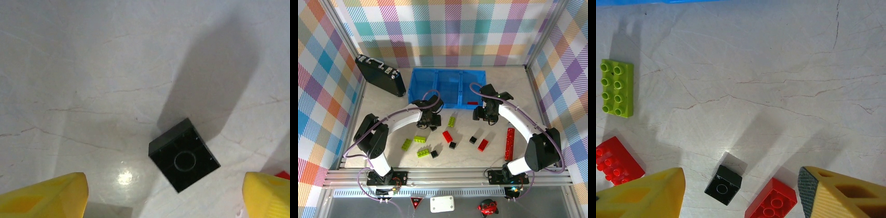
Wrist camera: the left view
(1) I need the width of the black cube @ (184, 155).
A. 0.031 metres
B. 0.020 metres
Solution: A. 0.031 metres
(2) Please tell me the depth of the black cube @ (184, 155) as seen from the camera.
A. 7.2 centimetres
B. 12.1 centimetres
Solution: B. 12.1 centimetres
